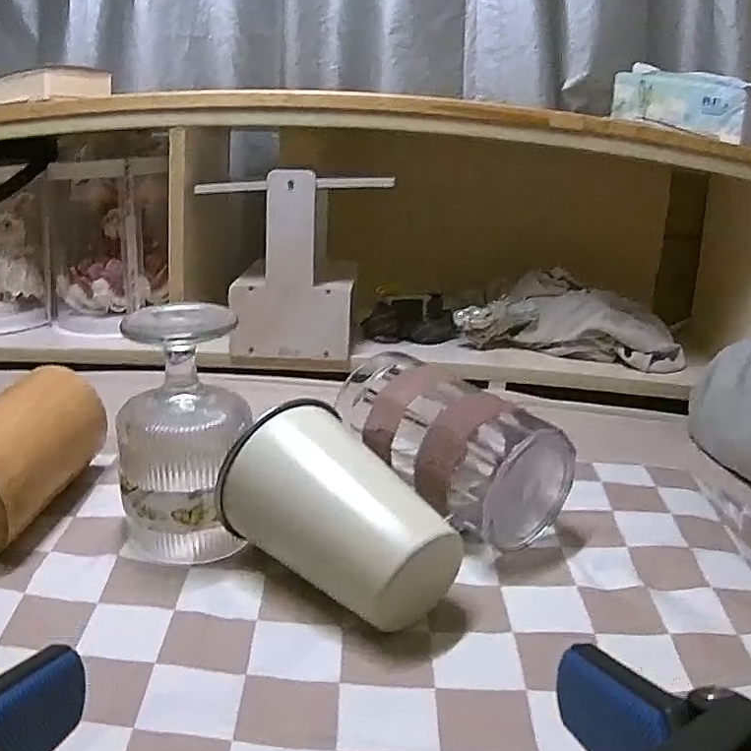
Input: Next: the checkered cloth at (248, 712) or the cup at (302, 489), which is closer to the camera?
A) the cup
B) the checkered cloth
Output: B
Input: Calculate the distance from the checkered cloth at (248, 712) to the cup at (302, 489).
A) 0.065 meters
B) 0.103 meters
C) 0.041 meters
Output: B
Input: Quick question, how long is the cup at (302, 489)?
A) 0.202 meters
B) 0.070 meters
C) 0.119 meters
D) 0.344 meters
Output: C
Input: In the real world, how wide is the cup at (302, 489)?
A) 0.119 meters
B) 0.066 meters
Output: B
